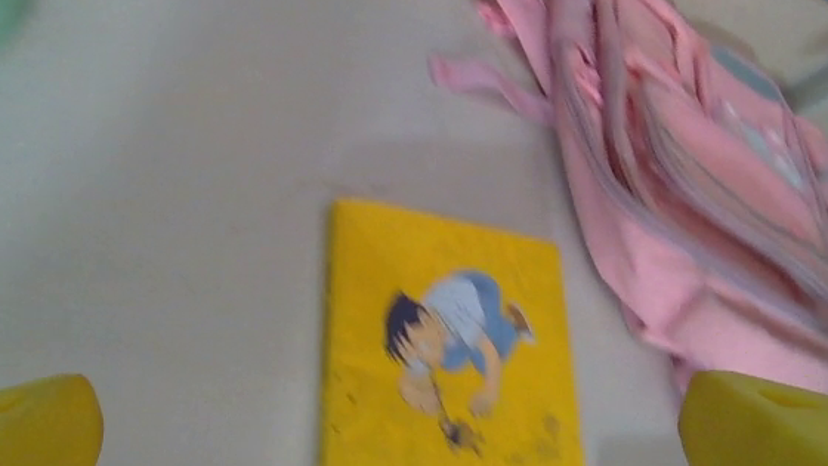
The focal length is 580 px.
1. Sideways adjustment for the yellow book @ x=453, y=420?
Right by 3.3 centimeters.
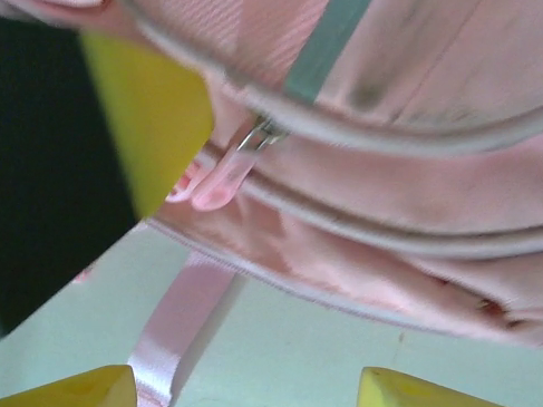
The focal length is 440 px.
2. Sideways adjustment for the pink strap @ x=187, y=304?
Left by 2.9 centimeters.
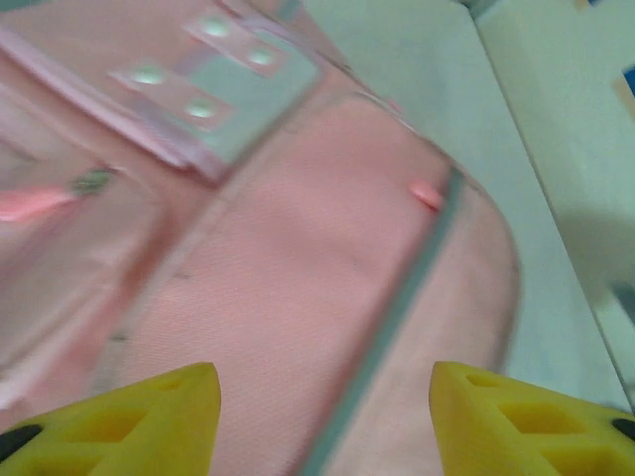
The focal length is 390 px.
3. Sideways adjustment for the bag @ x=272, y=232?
Left by 2.3 centimeters.
